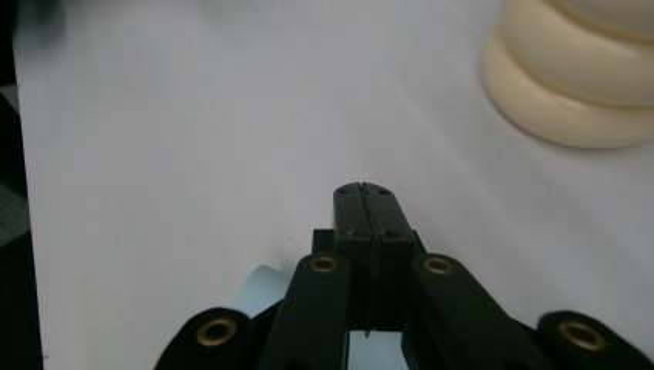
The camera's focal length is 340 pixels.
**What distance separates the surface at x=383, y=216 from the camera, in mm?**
Around 83 mm.

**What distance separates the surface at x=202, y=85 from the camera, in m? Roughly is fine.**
0.23 m, roughly.

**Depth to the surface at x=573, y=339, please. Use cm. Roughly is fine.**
I'd estimate 5 cm.

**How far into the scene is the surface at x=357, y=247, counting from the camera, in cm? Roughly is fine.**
I'd estimate 7 cm.

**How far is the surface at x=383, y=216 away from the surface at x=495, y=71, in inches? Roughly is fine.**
Estimated: 5 in.

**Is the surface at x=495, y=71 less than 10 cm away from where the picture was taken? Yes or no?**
No.

